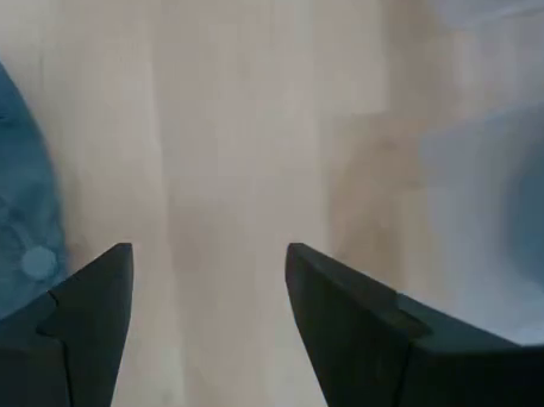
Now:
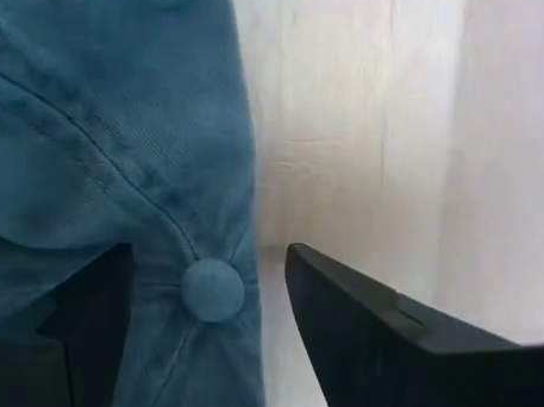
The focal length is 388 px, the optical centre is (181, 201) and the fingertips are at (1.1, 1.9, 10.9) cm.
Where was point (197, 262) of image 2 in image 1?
[31, 249]
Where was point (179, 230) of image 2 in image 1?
[20, 232]
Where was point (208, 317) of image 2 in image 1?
[38, 278]
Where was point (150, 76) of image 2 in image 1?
out of view
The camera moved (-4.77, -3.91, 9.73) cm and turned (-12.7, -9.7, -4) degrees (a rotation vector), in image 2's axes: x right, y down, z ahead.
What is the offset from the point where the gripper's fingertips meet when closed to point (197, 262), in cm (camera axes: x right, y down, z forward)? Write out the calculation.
Match in image 1: (31, 249)
Lens distortion: small
Corrected for the turn = (31, 249) rotated by (12.7, 9.7, 4) degrees = (103, 154)
Shift in y = 154 - 262 = -108 px
Pixels from centre = 154 - 201 = -47 px
Depth = (focal length × move down - pixels from centre × move ahead) / shift = (388 × (-3.91) - (-47) × 9.73) / (-108) = (-1517.08 - (-457.31)) / (-108) = -1059.77 / (-108) = 9.8 cm
Right of the camera = (x - centre x) × depth / focal length = (197 - 181) × 9.8 / 388 = 0.4 cm
Down from the camera = (y - centre y) × depth / focal length = (262 - 201) × 9.8 / 388 = 1.5 cm
Offset = (right, down, depth) - fingertips = (0.4, 1.5, 9.8) - (1.1, 1.9, 10.9) = (-0.7, -0.4, -1.1) cm
If I closed now, would that point be between the fingertips? yes
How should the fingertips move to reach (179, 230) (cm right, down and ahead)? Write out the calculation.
Match in image 1: (20, 232)
Lens distortion: small
Corrected for the turn = (20, 232) rotated by (12.7, 9.7, 4) degrees = (93, 137)
Shift in y = 137 - 230 = -93 px
Pixels from centre = 137 - 201 = -64 px
Depth = (focal length × move down - pixels from centre × move ahead) / shift = (388 × (-3.91) - (-64) × 9.73) / (-93) = (-1517.08 - (-622.72)) / (-93) = -894.36 / (-93) = 9.6 cm
Right of the camera = (x - centre x) × depth / focal length = (179 - 181) × 9.6 / 388 = 0.0 cm
Down from the camera = (y - centre y) × depth / focal length = (230 - 201) × 9.6 / 388 = 0.7 cm
Offset = (right, down, depth) - fingertips = (0.0, 0.7, 9.6) - (1.1, 1.9, 10.9) = (-1.1, -1.2, -1.3) cm
If I closed now, would that point be between the fingertips? maybe
